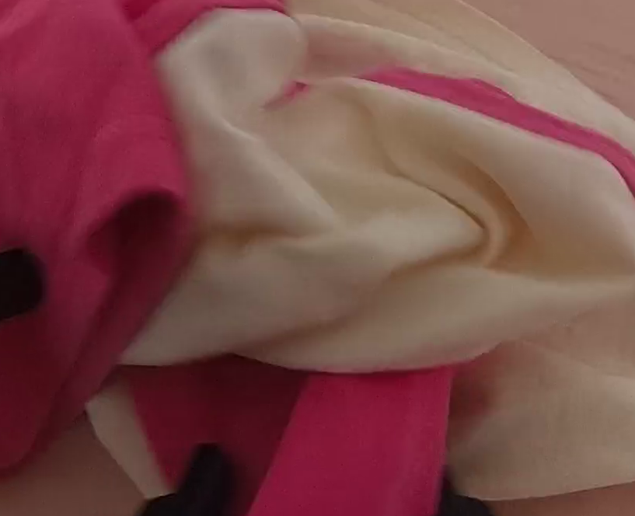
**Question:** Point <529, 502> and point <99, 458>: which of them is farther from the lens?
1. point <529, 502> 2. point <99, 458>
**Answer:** 2.

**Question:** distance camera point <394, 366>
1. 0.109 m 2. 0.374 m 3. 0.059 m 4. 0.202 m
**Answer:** 1.

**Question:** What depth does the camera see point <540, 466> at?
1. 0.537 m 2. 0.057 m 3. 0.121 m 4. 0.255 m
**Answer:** 3.

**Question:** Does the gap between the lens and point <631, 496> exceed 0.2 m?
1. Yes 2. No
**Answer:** 2.

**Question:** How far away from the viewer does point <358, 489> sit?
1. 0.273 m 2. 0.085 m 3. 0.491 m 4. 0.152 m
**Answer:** 2.

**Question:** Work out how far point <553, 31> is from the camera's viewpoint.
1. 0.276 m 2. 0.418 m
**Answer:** 1.

